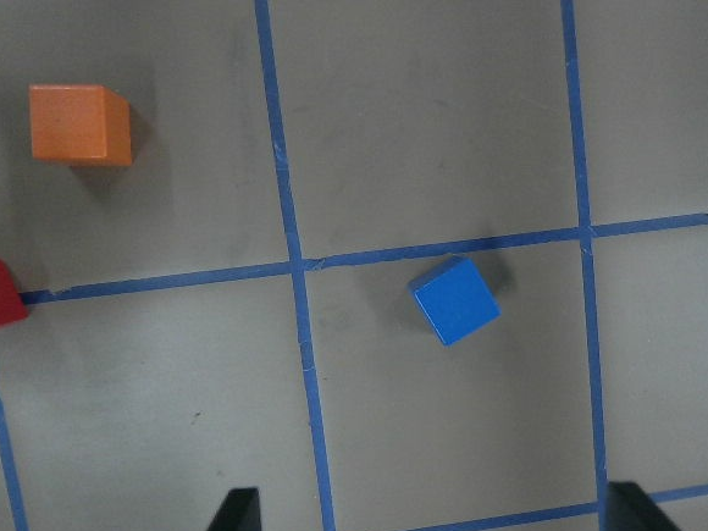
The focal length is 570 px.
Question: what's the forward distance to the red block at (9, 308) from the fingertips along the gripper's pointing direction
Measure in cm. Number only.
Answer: 25.9

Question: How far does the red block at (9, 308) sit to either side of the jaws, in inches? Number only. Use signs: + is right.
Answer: -11.5

